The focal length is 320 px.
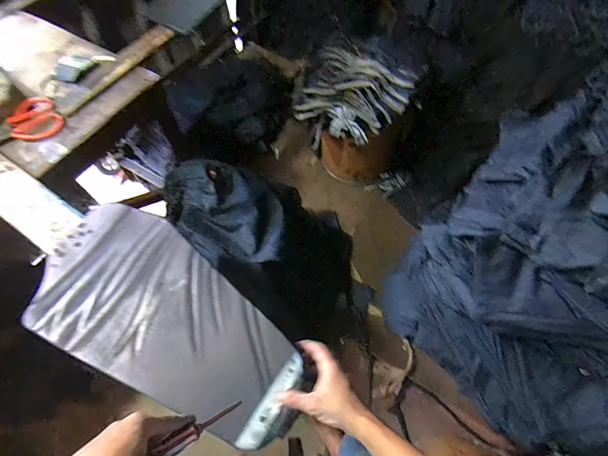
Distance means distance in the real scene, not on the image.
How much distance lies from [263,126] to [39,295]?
1.253m

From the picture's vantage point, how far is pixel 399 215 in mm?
1540

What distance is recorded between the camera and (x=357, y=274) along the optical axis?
1358 millimetres

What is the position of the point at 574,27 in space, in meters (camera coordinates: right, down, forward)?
(0.794, -0.590, 0.947)

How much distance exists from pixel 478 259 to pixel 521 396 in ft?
1.458

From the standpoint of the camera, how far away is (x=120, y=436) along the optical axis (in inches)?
11.47

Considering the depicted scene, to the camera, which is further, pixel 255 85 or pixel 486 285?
pixel 255 85

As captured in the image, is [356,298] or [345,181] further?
[345,181]

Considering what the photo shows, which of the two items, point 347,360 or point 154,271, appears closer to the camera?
point 154,271

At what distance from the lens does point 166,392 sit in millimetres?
471

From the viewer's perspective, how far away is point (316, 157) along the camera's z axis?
157.5 centimetres

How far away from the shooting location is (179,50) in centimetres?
159.5

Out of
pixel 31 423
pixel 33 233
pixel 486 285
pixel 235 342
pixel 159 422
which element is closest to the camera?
pixel 159 422

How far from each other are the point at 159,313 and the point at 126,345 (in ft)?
0.213

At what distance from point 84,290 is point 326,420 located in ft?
1.461

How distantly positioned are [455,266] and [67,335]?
889 mm

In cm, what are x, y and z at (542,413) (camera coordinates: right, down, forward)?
(66.2, 51.3, 89.4)

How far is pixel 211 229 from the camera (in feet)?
2.893

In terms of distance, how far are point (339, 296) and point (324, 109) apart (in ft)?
2.356

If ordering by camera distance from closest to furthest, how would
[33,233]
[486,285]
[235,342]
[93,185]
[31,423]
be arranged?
[235,342] < [33,233] < [486,285] < [31,423] < [93,185]

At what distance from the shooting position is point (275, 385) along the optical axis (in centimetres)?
48.3

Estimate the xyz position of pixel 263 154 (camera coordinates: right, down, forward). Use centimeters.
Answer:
(-20.1, -36.9, 161.7)

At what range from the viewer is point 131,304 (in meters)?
0.535
